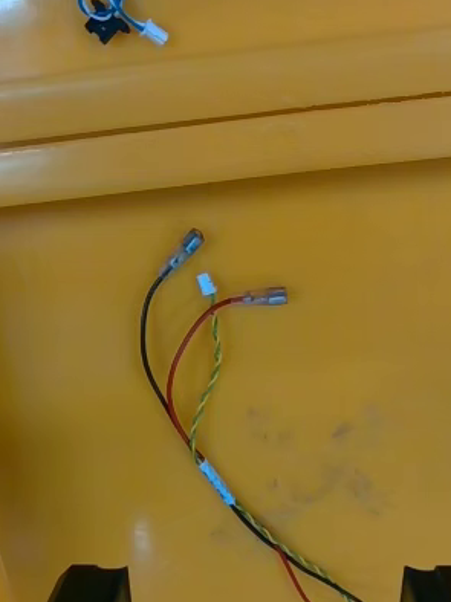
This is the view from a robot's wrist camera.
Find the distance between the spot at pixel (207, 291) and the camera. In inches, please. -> 9.1 in
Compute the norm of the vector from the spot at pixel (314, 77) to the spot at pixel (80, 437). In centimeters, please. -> 18.2 cm
